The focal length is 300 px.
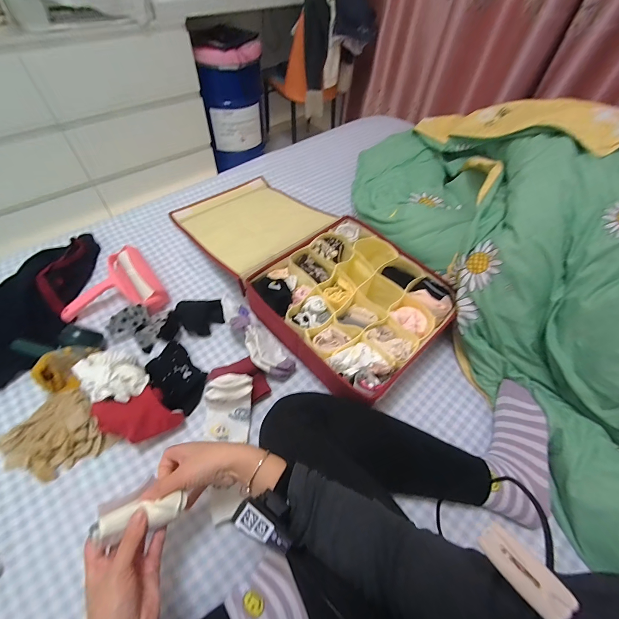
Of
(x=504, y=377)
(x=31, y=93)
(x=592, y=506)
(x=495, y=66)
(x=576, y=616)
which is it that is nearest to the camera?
(x=576, y=616)

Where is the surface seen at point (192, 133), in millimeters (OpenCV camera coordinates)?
(-583, -878, 1487)

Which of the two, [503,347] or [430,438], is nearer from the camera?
[430,438]

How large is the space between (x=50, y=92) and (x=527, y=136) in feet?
5.035

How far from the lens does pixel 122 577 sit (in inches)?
11.99

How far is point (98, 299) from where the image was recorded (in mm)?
659

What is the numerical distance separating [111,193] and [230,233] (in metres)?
1.026

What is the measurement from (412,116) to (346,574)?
2.038 m

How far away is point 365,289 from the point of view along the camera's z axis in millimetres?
666

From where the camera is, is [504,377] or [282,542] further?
[504,377]

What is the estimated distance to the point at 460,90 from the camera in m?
1.457

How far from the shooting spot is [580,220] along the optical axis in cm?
48.1

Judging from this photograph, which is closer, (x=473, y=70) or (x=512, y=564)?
(x=512, y=564)

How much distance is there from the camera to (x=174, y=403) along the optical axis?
529 mm

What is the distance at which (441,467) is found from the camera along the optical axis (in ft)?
1.624

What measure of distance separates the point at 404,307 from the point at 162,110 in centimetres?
146.2

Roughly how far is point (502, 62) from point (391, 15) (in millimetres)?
602

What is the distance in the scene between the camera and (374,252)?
0.716 metres

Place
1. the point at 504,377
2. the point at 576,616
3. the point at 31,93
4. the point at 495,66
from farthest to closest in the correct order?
the point at 495,66, the point at 31,93, the point at 504,377, the point at 576,616

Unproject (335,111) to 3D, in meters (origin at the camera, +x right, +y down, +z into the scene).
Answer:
(0.163, -1.258, 1.899)

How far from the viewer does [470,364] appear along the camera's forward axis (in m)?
0.612

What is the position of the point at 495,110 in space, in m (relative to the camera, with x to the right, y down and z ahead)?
(0.467, -0.501, 0.751)
